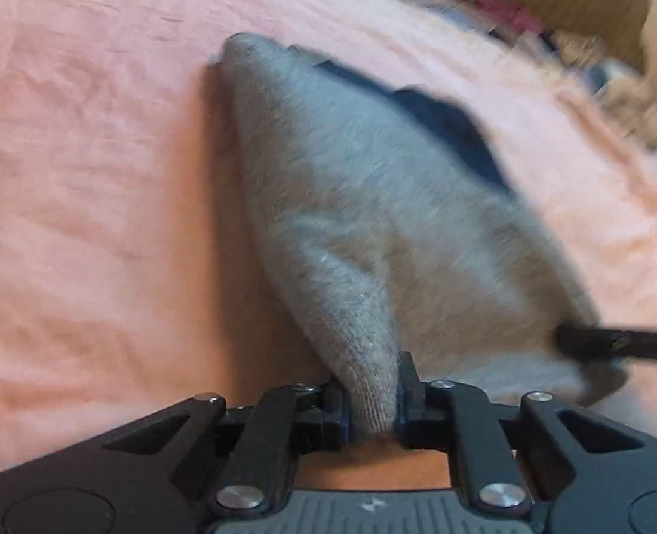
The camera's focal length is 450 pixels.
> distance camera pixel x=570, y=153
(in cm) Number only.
50.7
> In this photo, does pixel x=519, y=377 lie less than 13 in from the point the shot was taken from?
Yes.
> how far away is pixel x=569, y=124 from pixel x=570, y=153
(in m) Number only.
0.144
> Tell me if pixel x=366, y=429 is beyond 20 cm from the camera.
No.
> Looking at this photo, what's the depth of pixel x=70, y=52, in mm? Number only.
221
